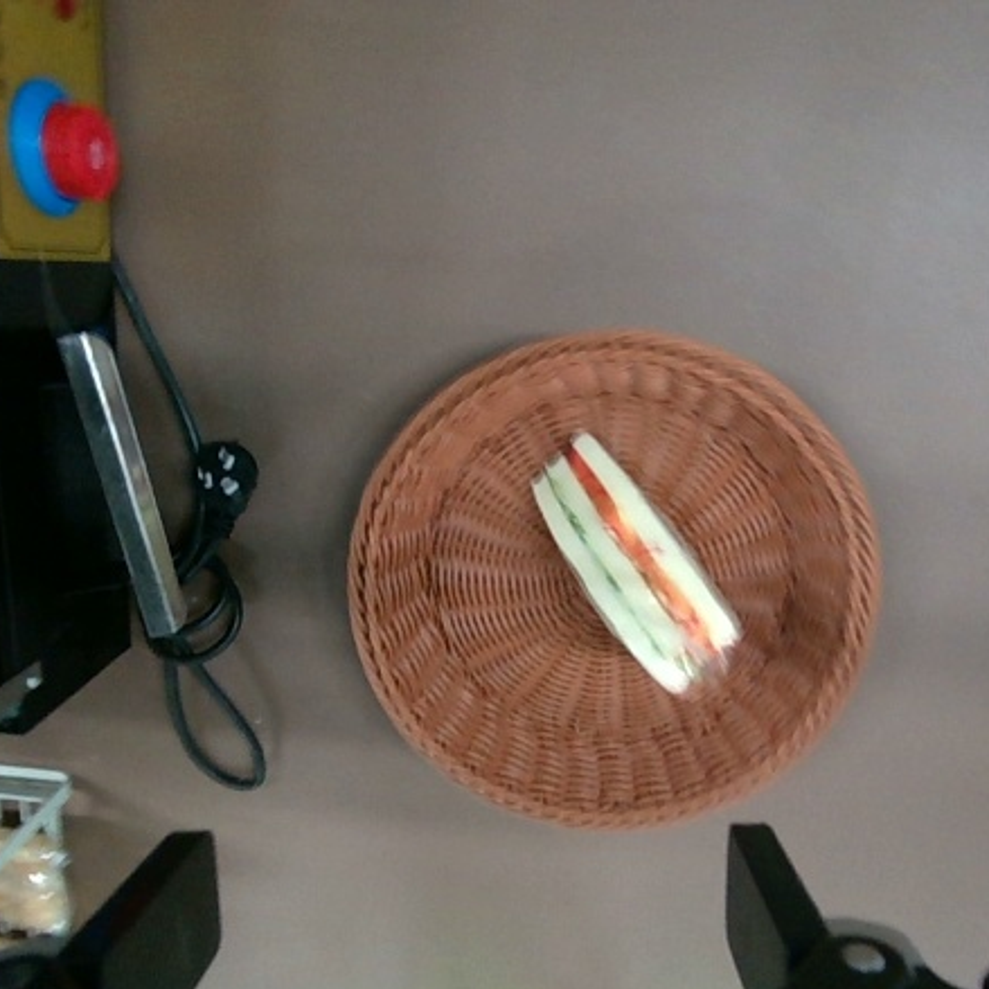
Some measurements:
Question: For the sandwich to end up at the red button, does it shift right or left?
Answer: Left

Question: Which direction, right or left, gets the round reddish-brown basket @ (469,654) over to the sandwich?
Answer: Right

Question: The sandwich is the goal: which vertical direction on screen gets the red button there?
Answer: Down

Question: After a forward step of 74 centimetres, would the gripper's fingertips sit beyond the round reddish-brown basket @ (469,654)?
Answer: Yes

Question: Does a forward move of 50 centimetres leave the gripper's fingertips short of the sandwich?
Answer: No

